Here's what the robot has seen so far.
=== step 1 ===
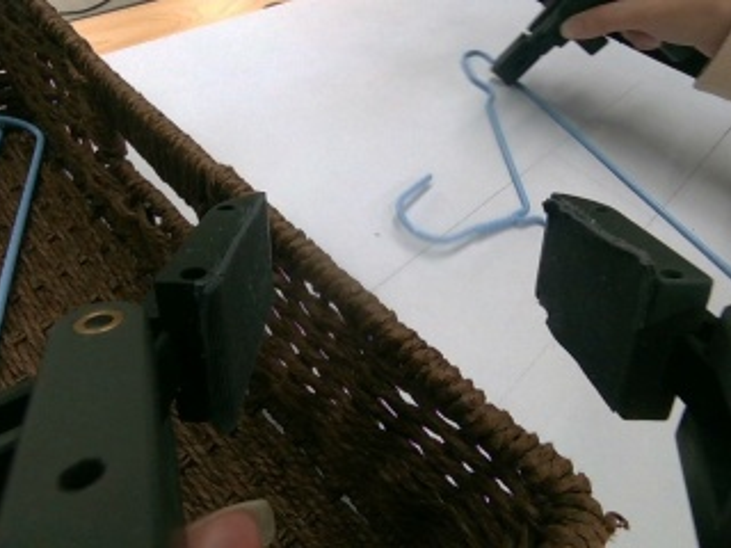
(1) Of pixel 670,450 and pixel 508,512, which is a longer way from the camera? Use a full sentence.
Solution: Of the pair pixel 670,450 and pixel 508,512, the one farther out is pixel 670,450.
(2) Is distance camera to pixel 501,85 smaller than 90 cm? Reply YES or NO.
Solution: YES
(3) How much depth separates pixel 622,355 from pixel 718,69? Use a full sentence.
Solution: The depth gap between pixel 622,355 and the farther pixel 718,69 is 25.5 cm.
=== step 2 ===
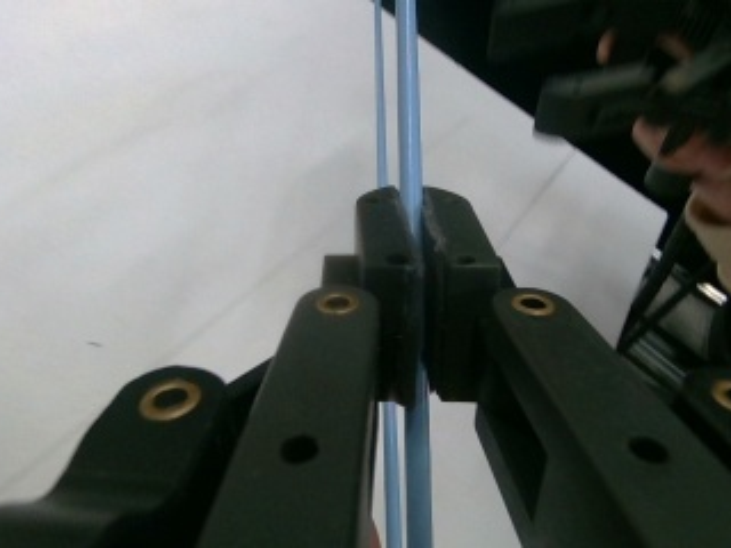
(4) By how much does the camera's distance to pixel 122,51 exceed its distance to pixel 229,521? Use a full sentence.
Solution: The distance from the camera to pixel 122,51 minus the distance to pixel 229,521 comes out to 30.1 cm.
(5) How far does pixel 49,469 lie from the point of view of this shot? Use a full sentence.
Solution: The depth of pixel 49,469 is 19.8 cm.
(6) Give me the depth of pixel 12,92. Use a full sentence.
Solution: Along the camera's viewing axis, pixel 12,92 is 29.5 cm out.
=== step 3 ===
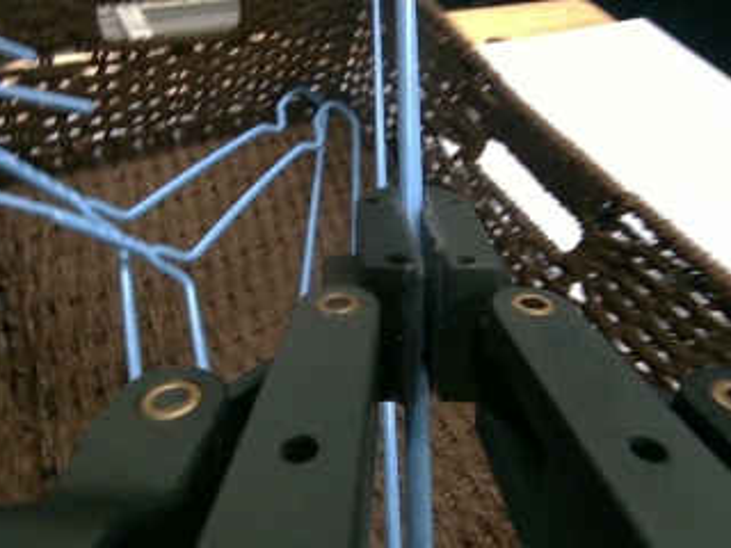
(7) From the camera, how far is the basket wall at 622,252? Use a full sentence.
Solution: The camera sees the basket wall at 622,252 at a depth of 23.0 cm.
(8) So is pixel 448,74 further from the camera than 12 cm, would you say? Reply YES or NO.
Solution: YES
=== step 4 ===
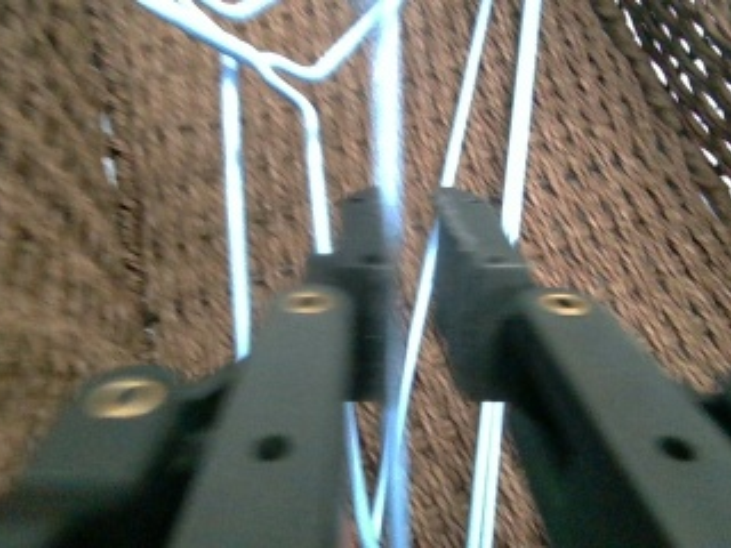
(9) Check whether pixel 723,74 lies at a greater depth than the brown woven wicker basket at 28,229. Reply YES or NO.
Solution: YES
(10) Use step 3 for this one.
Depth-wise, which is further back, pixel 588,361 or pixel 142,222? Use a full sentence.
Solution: Depth comparison of pixel 588,361 and pixel 142,222: the farther is pixel 142,222.
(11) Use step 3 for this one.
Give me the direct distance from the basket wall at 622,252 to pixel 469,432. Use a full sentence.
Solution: The actual distance between the basket wall at 622,252 and pixel 469,432 is close to 11.6 cm.
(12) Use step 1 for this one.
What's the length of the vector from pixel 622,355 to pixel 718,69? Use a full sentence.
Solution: Pixel 718,69 lies at a distance from pixel 622,355 of about 36.1 cm.
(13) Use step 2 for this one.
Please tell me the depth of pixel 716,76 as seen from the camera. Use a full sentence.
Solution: The photo places pixel 716,76 at a depth of 18.0 cm.
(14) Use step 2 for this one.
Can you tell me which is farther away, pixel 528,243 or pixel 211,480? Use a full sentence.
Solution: Between pixel 528,243 and pixel 211,480, the one lying at greater depth is pixel 528,243.
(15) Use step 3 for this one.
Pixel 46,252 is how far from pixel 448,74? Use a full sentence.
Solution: The Euclidean distance from pixel 448,74 to pixel 46,252 measures 24.3 cm.
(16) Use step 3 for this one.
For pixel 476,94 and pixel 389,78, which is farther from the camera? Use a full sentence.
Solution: When pixel 476,94 and pixel 389,78 are compared by camera distance, the farther is pixel 389,78.
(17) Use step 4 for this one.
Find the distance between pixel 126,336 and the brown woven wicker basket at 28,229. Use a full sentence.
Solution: distance from pixel 126,336 to the brown woven wicker basket at 28,229 is roughly 5.8 cm
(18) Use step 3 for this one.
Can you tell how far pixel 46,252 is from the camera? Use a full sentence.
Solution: The range from the camera to pixel 46,252 is 26.2 cm.
